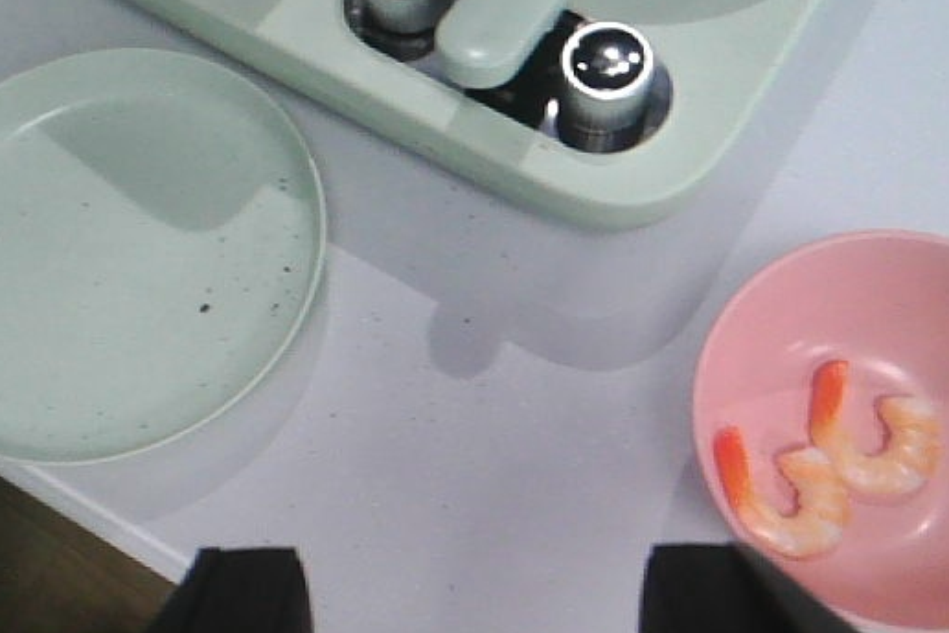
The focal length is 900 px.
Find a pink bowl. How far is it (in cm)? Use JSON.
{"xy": [927, 317], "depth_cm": 32.7}
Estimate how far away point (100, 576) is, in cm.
111.7
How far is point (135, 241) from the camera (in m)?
0.380
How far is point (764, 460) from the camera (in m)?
0.334
